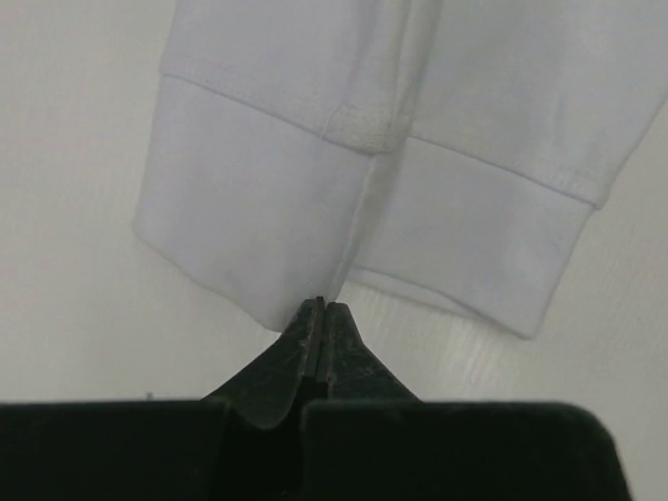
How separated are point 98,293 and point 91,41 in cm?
11.7

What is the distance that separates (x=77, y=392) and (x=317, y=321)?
0.656ft

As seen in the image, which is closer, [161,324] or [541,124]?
[541,124]

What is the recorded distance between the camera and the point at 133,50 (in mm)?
219

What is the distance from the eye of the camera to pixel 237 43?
0.668 feet

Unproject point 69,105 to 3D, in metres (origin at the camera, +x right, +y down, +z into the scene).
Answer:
(-0.120, -0.066, 0.227)

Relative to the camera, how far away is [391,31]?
195mm

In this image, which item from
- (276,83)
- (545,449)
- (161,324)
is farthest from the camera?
(161,324)

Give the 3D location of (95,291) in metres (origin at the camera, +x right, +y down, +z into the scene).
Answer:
(-0.118, 0.020, 0.247)

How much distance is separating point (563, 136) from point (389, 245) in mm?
88

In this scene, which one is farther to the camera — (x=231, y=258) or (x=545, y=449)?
(x=231, y=258)

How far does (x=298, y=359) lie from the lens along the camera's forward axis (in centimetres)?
9.6

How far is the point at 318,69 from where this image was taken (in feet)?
0.66

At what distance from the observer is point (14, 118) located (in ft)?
0.76

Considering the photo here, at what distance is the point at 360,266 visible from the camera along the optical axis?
0.754 ft

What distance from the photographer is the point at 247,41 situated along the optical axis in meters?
0.20

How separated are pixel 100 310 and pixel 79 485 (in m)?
0.24

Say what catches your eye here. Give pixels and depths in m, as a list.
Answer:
- white cloth (355,135): 0.200 m
